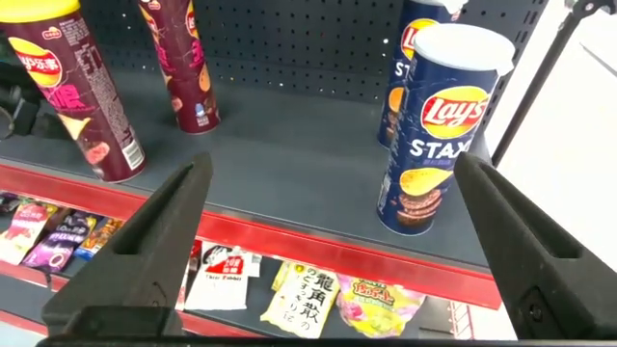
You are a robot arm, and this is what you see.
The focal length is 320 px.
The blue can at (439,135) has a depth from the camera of 25.5 cm.
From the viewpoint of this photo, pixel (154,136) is 50.2 cm away.
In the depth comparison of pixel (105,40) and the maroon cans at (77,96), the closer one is the maroon cans at (77,96).
